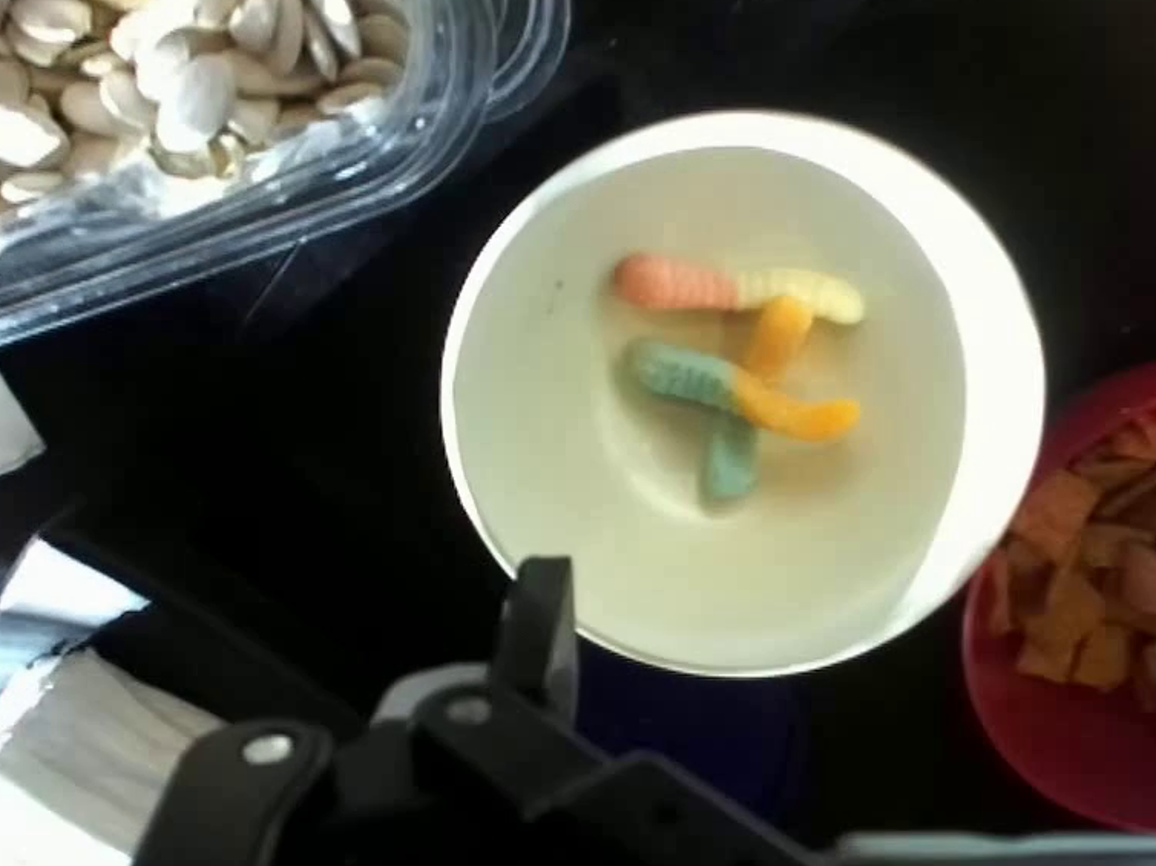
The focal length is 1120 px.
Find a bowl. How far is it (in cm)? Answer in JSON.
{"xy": [756, 587], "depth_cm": 24.6}
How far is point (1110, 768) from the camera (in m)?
0.28
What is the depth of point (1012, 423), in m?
0.22
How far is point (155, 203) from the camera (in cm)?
20.8
